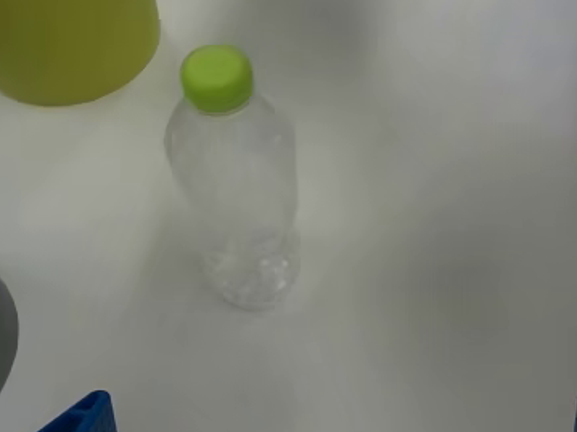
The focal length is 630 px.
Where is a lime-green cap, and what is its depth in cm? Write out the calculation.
Pixel: (211, 81)
Edge pixels: (180, 79), (251, 79)
Span in pixels = 251 - 180 = 71 px
Actual span: about 3.0 cm
Distance from the camera = focal length * actual span / span in pixels = 630 * 3.0 / 71 = 26.6 cm
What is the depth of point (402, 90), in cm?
53.8
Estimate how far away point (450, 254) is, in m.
0.460
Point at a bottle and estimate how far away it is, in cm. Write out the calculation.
Pixel: (238, 166)
Edge pixels: (185, 193), (295, 157)
Span in pixels = sqrt((295 - 185)^2 + (193 - 157)^2) = 116 px
Actual span: about 5.8 cm
Distance from the camera = focal length * actual span / span in pixels = 630 * 5.8 / 116 = 31.5 cm
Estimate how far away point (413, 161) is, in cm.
50.1
